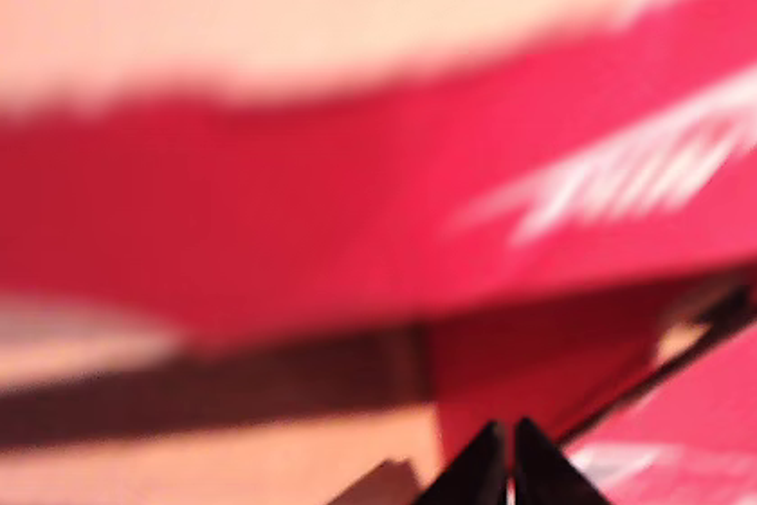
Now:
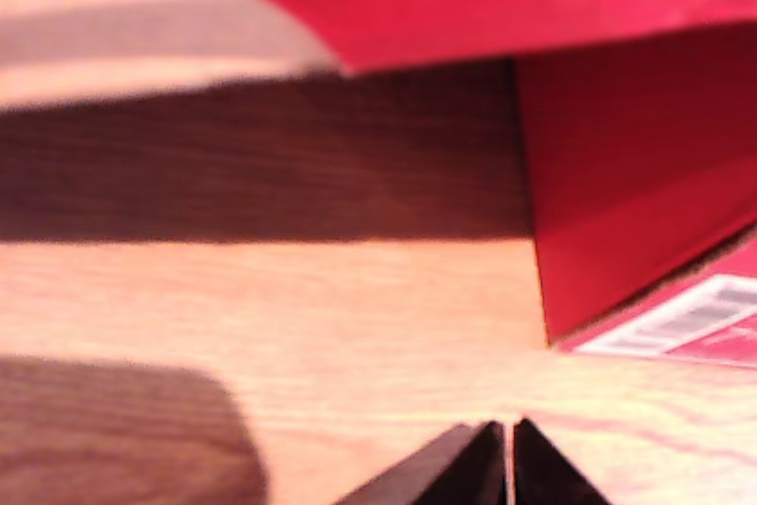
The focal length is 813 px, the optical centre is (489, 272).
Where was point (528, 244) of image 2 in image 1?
[430, 408]
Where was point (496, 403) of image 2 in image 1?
out of view
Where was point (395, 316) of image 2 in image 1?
[299, 495]
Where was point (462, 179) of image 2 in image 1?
[364, 355]
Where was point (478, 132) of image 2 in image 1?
hidden
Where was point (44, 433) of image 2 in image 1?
out of view
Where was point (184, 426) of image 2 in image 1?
out of view
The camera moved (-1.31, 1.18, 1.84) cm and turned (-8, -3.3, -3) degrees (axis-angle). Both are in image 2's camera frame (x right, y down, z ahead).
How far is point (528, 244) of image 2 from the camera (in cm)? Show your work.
Match in image 1: (430, 408)
Lens distortion: small
With the camera's turn undone = (430, 408) rotated by (8, 3.3, 3) degrees = (473, 291)
Disparity in x = 473 − 528 = -55 px
Pixels from centre = 473 − 489 = -16 px
Depth = (focal length × move right − pixels from centre × move ahead) ÷ disparity = (813 × (-1.31) − (-16) × 1.84) ÷ (-55) = (-1065.03 − (-29.44)) ÷ (-55) = -1035.59 ÷ (-55) = 18.8 cm
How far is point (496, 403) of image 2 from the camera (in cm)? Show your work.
Match in image 1: out of view, so can't triangulate
Estimated depth ≈ 16.2 cm
